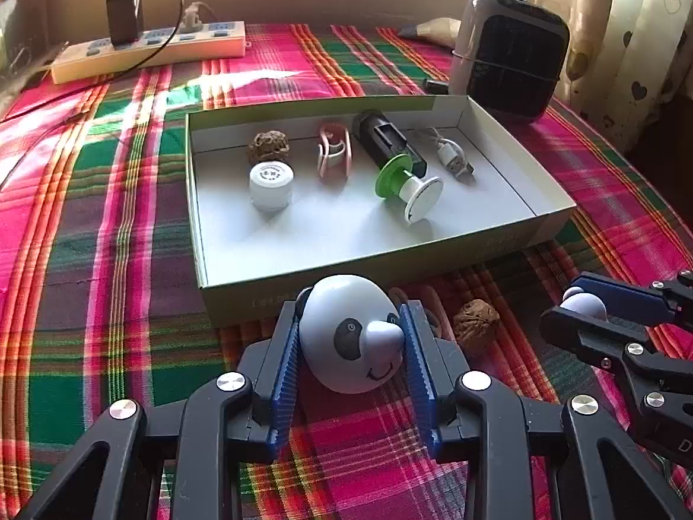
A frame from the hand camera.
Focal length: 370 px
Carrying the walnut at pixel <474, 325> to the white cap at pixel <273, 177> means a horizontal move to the left in the frame.
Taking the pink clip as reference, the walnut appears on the right side in the photo.
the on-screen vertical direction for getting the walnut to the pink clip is up
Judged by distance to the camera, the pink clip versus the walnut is farther.
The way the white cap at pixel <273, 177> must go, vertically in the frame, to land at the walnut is down.
